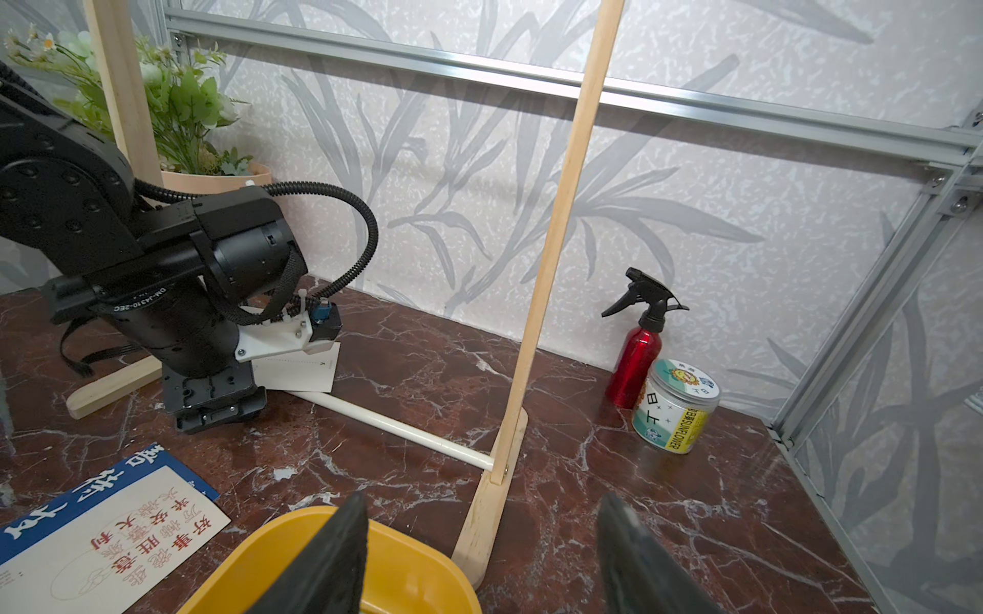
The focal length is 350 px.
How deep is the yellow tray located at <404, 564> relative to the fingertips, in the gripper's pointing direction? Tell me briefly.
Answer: 0.078 meters.
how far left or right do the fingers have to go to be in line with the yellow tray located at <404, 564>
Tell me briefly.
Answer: About 0.054 meters to the left.
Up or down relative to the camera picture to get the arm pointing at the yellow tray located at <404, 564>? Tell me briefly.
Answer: Down, toward the yellow tray located at <404, 564>.
